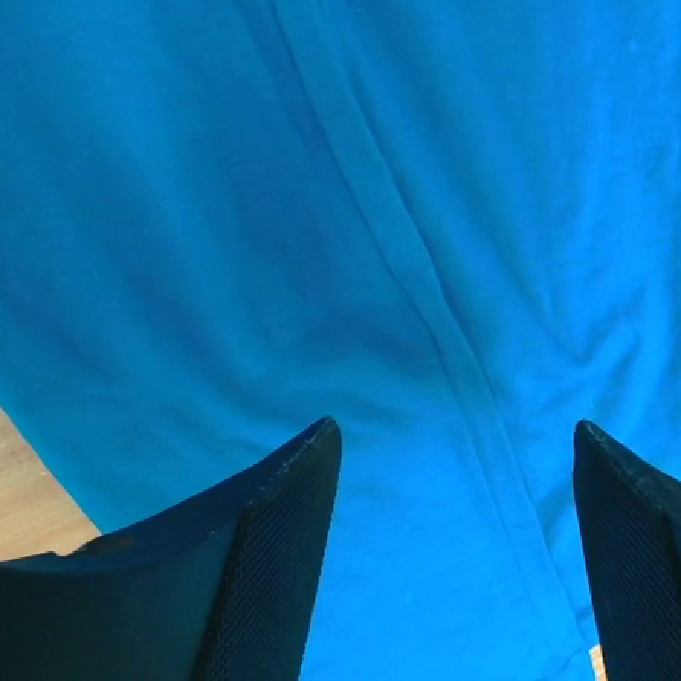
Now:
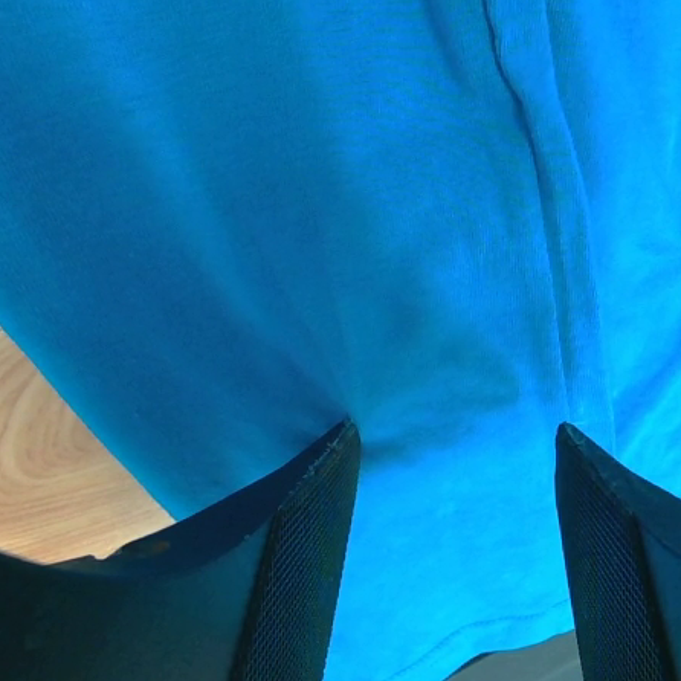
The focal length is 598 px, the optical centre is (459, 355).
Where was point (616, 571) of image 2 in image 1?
on the gripper
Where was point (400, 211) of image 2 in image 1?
hidden
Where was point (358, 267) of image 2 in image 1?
hidden
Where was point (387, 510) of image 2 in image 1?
[328, 679]
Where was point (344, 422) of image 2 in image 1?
on the gripper
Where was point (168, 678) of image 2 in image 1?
on the gripper
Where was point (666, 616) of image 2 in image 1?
on the gripper
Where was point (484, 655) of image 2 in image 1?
out of view
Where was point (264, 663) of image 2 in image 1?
on the gripper
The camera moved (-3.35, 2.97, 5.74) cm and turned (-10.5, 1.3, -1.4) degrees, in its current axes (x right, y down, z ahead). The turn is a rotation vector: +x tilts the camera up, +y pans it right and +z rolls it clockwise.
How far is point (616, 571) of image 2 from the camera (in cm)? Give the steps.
Match in image 1: it moves with the camera, so can't triangulate
Depth by eye: about 8.9 cm
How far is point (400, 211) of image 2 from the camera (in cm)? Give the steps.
Match in image 1: hidden, so can't triangulate
Depth by eye: about 12.2 cm
